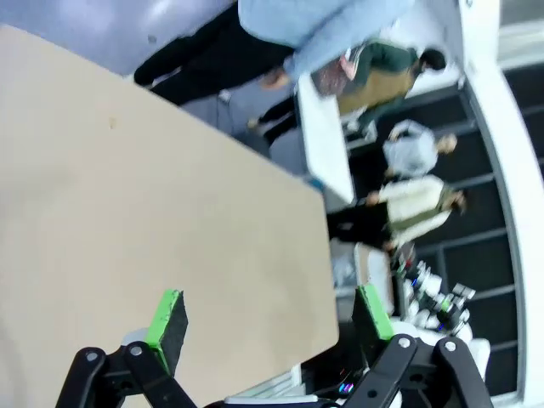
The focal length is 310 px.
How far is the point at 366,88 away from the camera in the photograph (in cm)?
200.8

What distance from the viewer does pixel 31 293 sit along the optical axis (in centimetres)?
29.2

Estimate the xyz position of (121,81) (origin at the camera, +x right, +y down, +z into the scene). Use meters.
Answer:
(-0.272, -0.234, 0.484)

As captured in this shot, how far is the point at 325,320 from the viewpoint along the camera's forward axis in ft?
3.373

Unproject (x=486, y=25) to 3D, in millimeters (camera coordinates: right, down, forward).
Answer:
(3129, -2670, 3082)

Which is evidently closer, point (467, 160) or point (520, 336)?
point (520, 336)

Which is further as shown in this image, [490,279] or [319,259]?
[490,279]

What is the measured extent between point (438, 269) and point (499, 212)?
1336 millimetres

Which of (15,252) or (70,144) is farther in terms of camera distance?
(70,144)

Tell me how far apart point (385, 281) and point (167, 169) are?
97.07 inches

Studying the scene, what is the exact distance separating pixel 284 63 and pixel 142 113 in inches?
26.00

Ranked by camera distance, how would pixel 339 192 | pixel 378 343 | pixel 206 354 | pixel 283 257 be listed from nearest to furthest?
pixel 378 343, pixel 206 354, pixel 283 257, pixel 339 192

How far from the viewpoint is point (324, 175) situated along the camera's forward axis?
1.364 m

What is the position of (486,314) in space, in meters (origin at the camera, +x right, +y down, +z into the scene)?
(3.125, 1.517, 3.508)

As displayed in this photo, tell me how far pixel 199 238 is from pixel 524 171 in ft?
16.539

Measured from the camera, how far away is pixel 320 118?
1511 mm

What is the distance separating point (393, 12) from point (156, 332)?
3.413ft

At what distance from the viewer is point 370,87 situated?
200.6 centimetres

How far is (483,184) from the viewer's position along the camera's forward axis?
4041 millimetres

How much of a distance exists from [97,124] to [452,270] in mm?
4775

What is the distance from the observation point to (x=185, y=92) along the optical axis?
1.204 m

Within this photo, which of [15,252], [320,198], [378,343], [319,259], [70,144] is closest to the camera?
[378,343]

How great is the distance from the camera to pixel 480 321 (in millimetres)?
3526
